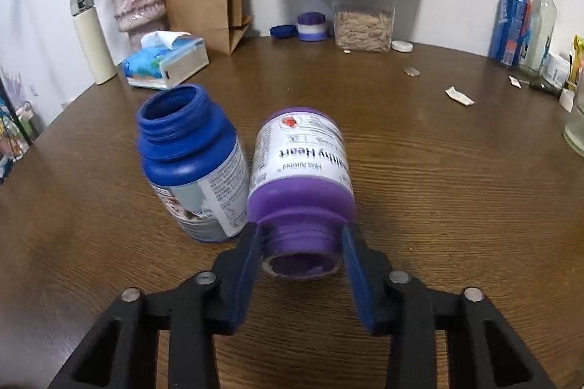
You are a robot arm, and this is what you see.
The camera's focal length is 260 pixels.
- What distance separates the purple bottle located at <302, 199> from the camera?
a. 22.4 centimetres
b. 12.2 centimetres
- b.
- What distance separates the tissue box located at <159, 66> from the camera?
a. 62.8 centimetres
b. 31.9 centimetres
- b.
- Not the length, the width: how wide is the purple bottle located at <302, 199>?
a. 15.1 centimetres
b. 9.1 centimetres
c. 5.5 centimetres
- c.
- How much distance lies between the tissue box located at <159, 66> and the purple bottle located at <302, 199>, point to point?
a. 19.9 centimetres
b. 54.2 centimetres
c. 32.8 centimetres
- c.
